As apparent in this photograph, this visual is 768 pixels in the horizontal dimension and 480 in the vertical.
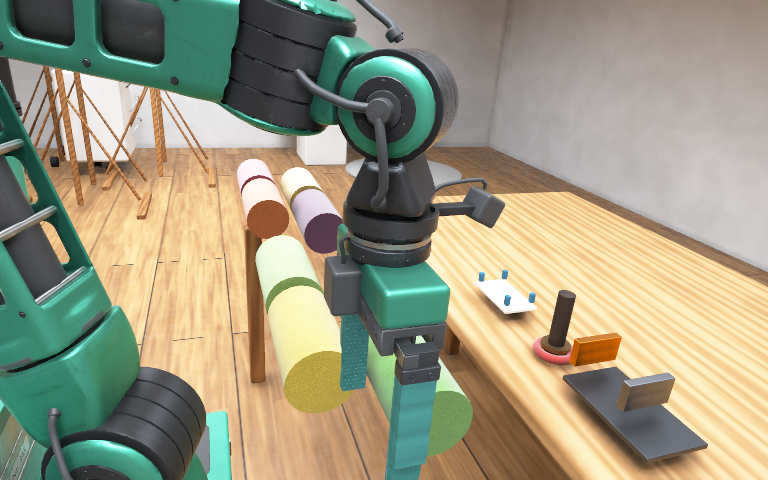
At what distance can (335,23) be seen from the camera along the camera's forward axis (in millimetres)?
319

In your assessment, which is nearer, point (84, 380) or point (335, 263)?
point (335, 263)

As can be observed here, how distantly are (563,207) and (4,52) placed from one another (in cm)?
208.9

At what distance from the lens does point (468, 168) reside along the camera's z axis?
580.0 centimetres

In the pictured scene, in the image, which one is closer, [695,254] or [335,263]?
[335,263]

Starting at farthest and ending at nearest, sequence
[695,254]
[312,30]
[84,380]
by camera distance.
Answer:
1. [695,254]
2. [84,380]
3. [312,30]

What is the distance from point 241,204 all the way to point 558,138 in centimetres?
351.6

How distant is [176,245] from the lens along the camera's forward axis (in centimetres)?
332.8

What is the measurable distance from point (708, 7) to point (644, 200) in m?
1.573

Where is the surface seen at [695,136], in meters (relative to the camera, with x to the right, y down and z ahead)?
(2.464, -0.819, 4.039)

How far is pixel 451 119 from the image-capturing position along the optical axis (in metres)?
0.345

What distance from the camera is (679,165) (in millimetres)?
4192

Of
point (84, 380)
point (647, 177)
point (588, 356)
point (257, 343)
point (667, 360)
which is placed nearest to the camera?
point (84, 380)

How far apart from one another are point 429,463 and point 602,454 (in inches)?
40.22

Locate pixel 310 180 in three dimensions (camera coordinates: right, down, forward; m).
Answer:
(-0.239, -0.193, 1.657)

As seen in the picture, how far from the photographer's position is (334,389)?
0.822m

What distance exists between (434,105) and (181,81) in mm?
166

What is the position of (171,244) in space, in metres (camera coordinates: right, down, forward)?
(-1.389, 0.029, 3.337)

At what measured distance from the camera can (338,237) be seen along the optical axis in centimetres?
42.9

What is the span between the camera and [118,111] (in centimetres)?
443.5

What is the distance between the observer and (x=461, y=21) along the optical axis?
6.258m

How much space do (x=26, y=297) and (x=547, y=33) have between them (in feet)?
20.197

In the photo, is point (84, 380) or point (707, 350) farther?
point (707, 350)
